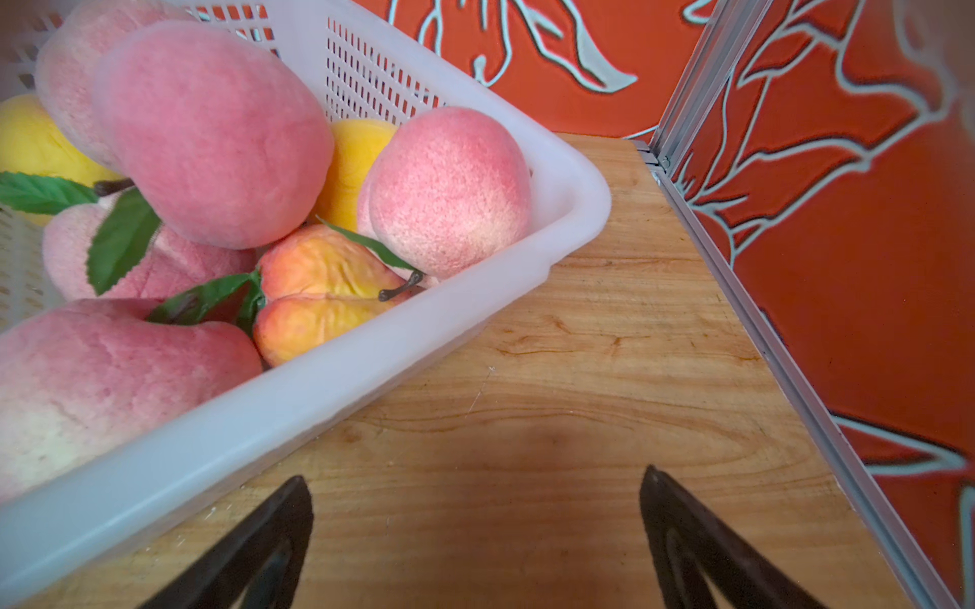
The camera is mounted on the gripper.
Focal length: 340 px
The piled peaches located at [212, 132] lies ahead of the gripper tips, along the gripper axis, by 5.3 cm.
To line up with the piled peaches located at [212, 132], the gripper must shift left.
